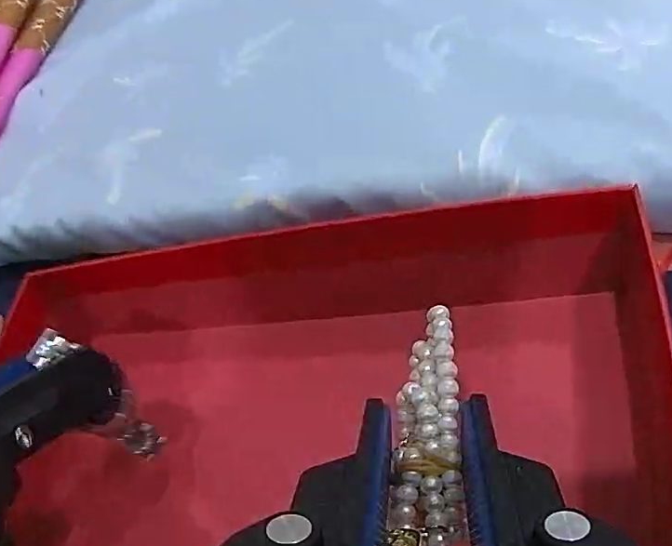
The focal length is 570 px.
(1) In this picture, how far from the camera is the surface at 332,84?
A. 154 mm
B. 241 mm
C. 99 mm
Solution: B
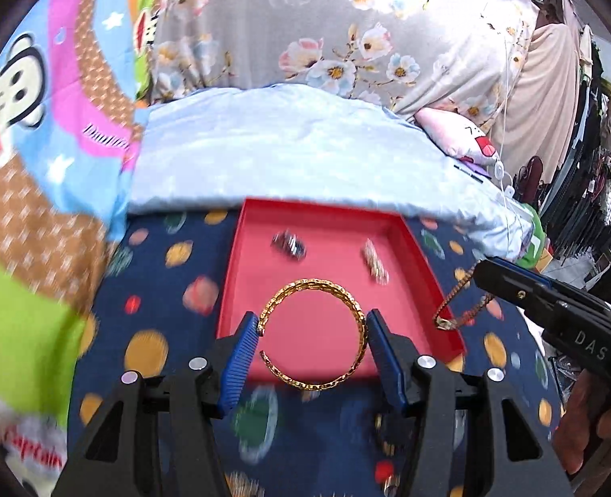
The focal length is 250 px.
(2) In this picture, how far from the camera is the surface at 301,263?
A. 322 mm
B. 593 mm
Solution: A
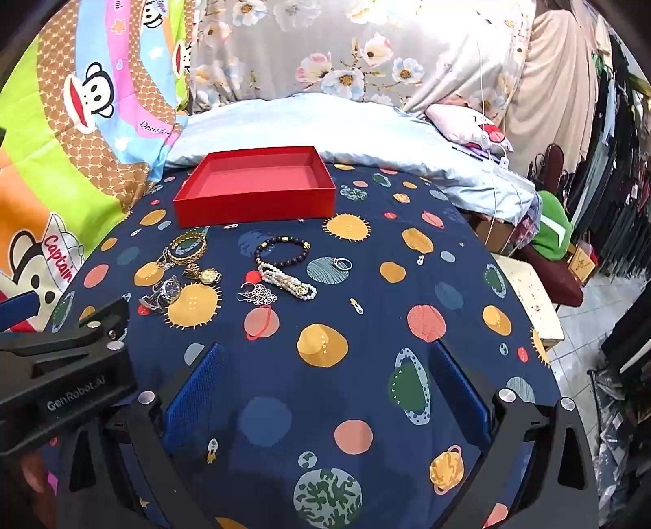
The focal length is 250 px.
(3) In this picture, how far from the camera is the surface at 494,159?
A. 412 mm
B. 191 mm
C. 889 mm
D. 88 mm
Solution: C
